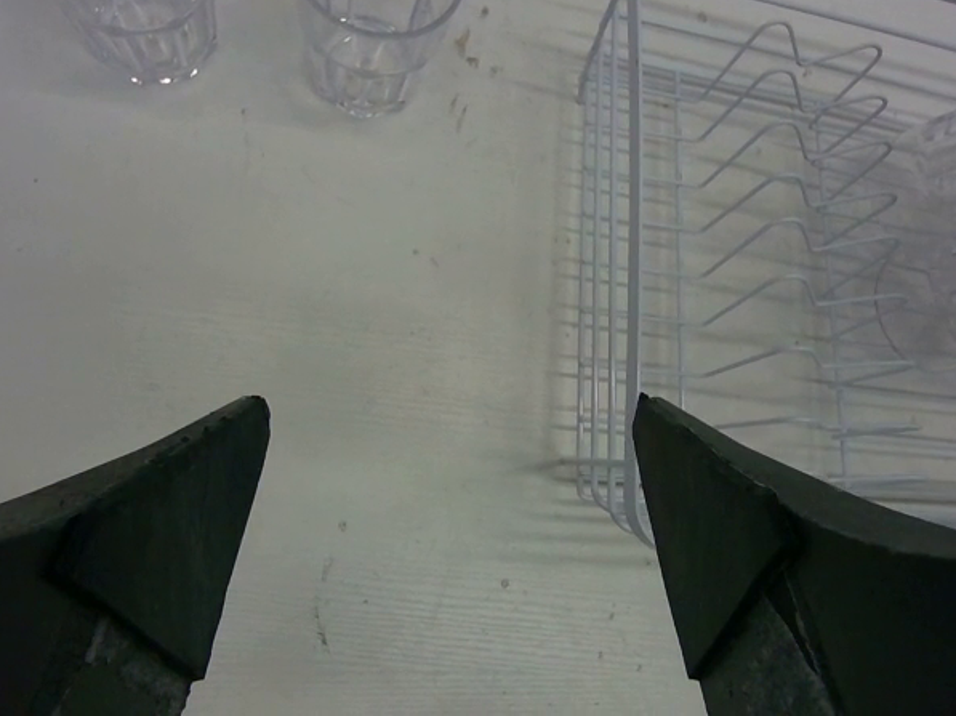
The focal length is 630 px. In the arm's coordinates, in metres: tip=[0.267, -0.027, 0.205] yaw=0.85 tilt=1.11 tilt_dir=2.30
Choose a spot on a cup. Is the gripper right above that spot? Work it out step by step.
Cup: pixel (378, 7)
Where the gripper would land: (373, 471)
Offset right in the picture ≈ -0.011 m
Offset up in the picture ≈ 0.278 m
Picture right, in the arm's axes = (cos(yaw), sin(yaw)) = (cos(0.85), sin(0.85)) = (0.660, 0.751)
Picture up, in the arm's axes = (-sin(yaw), cos(yaw)) = (-0.751, 0.660)
Move = offset right · picture right + offset up · picture up = -0.011 · (0.660, 0.751) + 0.278 · (-0.751, 0.660) = (-0.216, 0.175) m
Goal = tip + move = (0.267, -0.027) + (-0.216, 0.175) = (0.051, 0.148) m
Length of the move = √((-0.216)² + 0.175²) = 0.278 m
Lined up (within 0.02 m)? 0.278 ≥ 0.02, so no
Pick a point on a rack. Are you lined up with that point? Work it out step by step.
Rack: pixel (745, 188)
Where the gripper would land: (373, 471)
Offset right in the picture ≈ 0.241 m
Offset up in the picture ≈ 0.189 m
Picture right, in the arm's axes = (cos(yaw), sin(yaw)) = (cos(0.85), sin(0.85)) = (0.660, 0.751)
Picture up, in the arm's axes = (-sin(yaw), cos(yaw)) = (-0.751, 0.660)
Move = offset right · picture right + offset up · picture up = 0.241 · (0.660, 0.751) + 0.189 · (-0.751, 0.660) = (0.017, 0.306) m
Goal = tip + move = (0.267, -0.027) + (0.017, 0.306) = (0.284, 0.279) m
Length of the move = √(0.017² + 0.306²) = 0.306 m
Lined up (within 0.02 m)? 0.306 ≥ 0.02, so no
